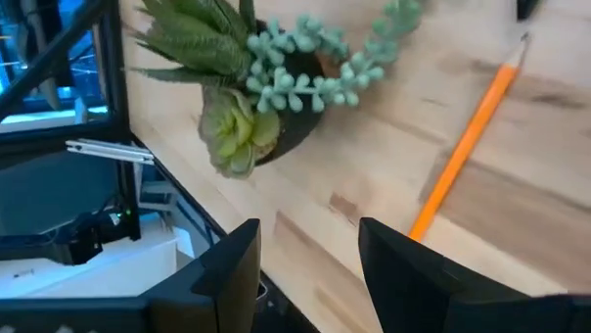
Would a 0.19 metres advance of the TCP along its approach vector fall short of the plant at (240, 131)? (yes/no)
no
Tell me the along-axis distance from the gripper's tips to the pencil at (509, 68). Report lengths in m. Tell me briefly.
Something like 0.063 metres.
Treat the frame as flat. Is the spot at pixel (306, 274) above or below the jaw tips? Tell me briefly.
In the frame, the spot at pixel (306, 274) is below the jaw tips.
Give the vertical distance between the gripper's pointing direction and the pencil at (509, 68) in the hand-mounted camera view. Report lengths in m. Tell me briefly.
0.051 metres up in the tool frame.
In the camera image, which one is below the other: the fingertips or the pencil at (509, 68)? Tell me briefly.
The fingertips appear below the pencil at (509, 68) in the camera image.
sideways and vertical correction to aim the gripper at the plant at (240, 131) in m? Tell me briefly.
0.038 metres left and 0.013 metres up in the gripper's frame.
